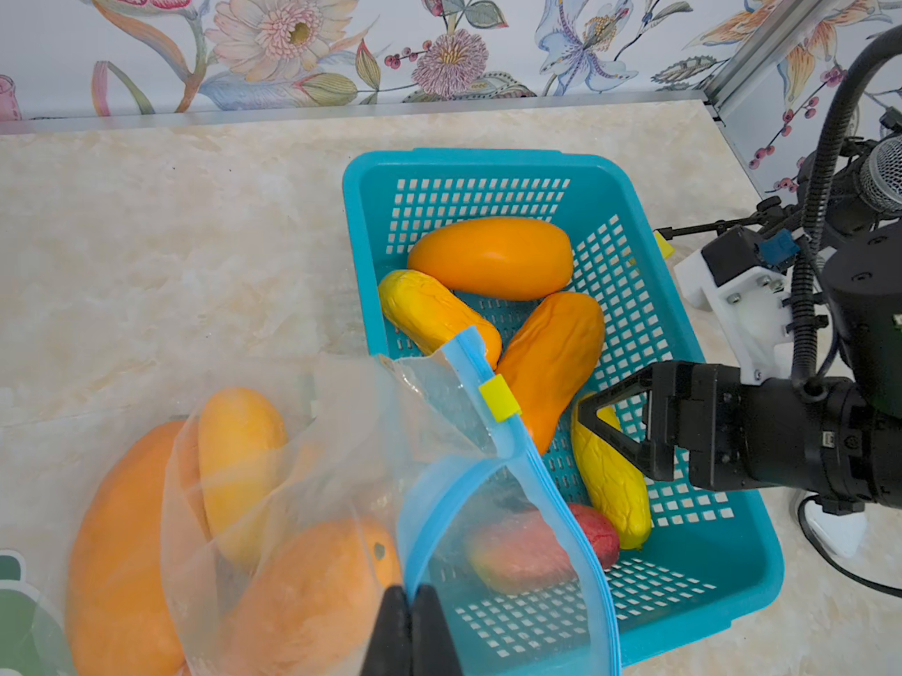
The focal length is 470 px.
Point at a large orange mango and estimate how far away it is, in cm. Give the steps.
Position in the image: (490, 256)
Edge pixels: (409, 253), (572, 262)
Size in the image = √((572 − 409)² + (262 − 253)²) = 163 px
Actual size ≈ 14.3 cm
Distance from the camera = focal length × actual size / size in the image = 470 × 14.3 / 163 = 41.2 cm
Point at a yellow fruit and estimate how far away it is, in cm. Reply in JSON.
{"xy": [615, 486], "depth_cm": 37.4}
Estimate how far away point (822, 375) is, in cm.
23.6
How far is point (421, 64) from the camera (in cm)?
51.9
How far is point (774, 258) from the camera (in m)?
0.27
